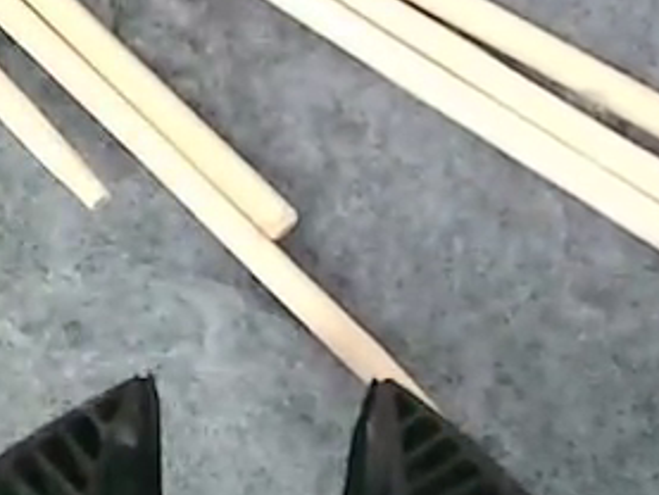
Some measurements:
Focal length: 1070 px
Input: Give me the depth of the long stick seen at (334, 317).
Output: Its depth is about 15.8 cm.
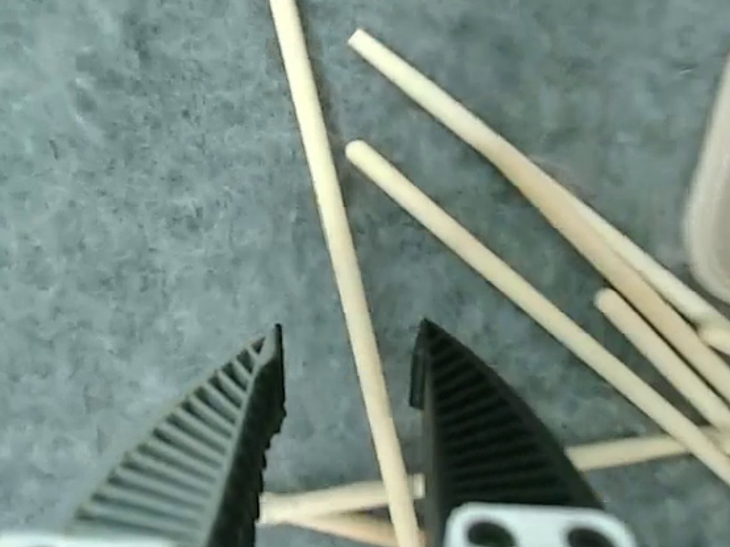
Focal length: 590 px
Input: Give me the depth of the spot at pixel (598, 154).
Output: Its depth is about 15.0 cm.
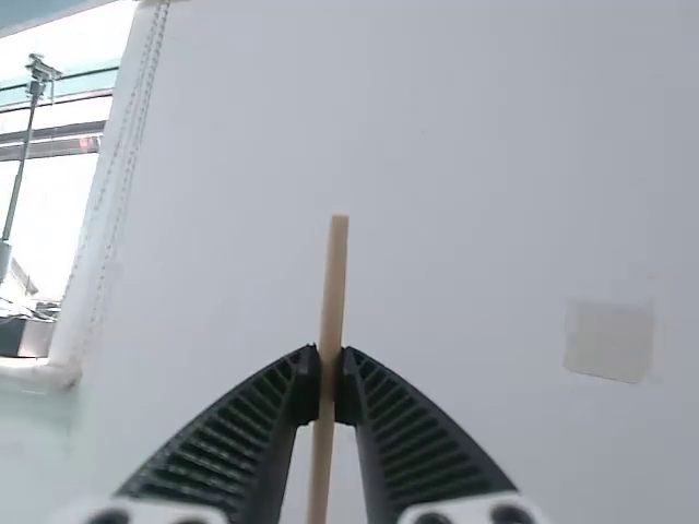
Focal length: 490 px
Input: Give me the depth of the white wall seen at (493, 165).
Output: Its depth is about 44.2 cm.
